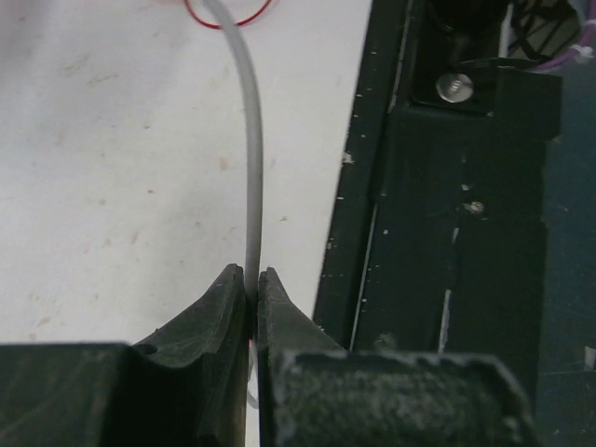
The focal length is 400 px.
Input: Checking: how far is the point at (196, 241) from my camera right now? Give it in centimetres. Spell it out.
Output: thirty-three centimetres
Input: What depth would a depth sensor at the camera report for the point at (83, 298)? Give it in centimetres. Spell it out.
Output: thirty-one centimetres
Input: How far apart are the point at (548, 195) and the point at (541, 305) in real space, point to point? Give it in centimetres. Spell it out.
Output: nine centimetres
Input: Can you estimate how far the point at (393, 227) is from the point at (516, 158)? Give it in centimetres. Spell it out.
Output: twelve centimetres
